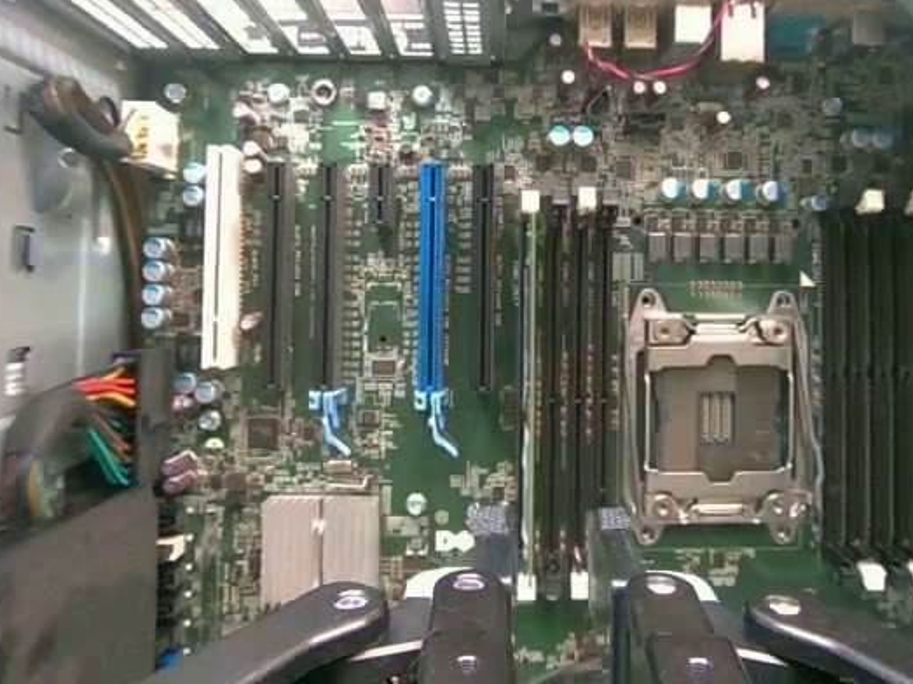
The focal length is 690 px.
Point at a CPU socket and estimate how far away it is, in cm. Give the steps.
Location: (718, 438)
Edges: (718, 315), (721, 523)
Size in the image = √((721 - 718)² + (523 - 315)²) = 208 px
Real size ≈ 8.3 cm
Depth = focal length × real size / size in the image = 690 × 8.3 / 208 = 27.5 cm
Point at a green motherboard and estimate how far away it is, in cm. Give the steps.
Location: (590, 196)
Edges: (184, 370), (850, 353)
Size in the image = √((850 - 184)² + (370 - 353)²) = 666 px
Real size ≈ 27.2 cm
Depth = focal length × real size / size in the image = 690 × 27.2 / 666 = 28.2 cm
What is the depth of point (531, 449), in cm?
26.1
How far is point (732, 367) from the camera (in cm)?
27.9
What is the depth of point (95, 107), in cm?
24.1
